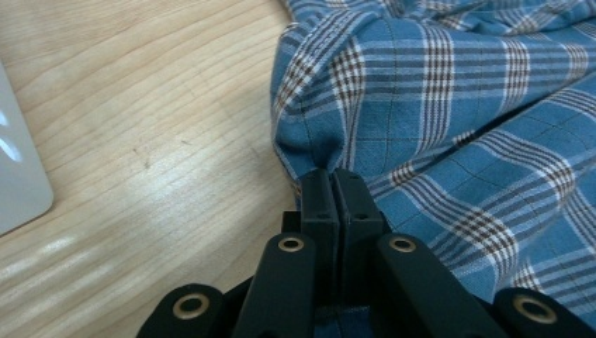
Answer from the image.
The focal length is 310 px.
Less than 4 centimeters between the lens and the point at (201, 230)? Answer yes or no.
no
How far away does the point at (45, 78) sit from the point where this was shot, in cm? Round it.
13 centimeters
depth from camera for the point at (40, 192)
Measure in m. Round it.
0.10 meters
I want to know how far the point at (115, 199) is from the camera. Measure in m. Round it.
0.11 meters
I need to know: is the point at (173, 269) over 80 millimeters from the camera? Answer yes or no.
yes
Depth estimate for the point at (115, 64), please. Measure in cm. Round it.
14 centimeters
